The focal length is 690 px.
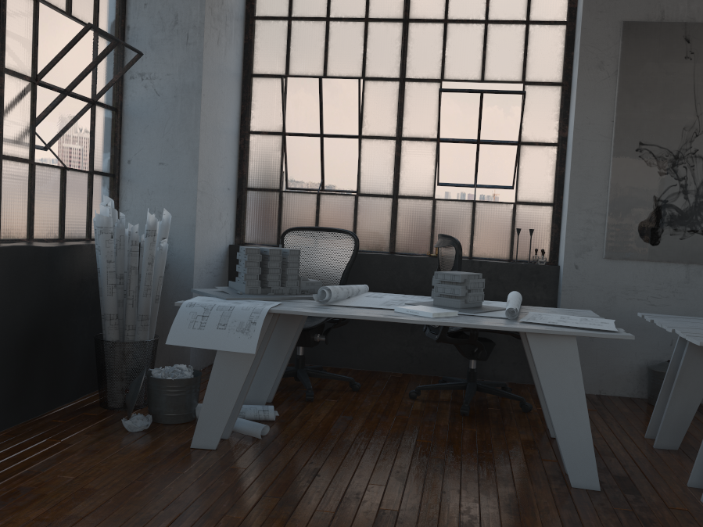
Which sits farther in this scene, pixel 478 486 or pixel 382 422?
pixel 382 422

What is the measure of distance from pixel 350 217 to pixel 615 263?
2.01 metres

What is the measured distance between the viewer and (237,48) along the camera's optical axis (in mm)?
5391

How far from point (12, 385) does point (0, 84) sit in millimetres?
1543

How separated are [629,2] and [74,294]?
4.10m

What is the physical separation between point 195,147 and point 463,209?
2.04 m

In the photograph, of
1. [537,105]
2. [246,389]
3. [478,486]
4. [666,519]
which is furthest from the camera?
[537,105]

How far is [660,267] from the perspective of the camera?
480 centimetres

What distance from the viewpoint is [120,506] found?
2.60m

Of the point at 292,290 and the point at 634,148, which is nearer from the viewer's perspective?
the point at 292,290

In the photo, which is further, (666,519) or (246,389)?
(246,389)

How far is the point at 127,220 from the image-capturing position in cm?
488

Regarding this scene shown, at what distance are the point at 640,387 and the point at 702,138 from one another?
1780 millimetres

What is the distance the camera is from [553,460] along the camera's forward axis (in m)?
3.38

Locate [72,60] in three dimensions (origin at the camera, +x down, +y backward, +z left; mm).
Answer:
(-1161, -4026, 1597)

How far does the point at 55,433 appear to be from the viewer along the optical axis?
3.42 m

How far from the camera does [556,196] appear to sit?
5.18m

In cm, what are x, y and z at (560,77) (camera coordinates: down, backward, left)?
(-140, -517, -157)

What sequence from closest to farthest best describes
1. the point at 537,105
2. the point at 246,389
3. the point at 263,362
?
the point at 246,389 < the point at 263,362 < the point at 537,105

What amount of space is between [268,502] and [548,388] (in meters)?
1.29

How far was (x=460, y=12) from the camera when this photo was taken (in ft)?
17.3

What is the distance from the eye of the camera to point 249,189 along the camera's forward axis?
5594mm

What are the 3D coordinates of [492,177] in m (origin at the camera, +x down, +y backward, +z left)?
(-0.69, -5.53, -1.13)
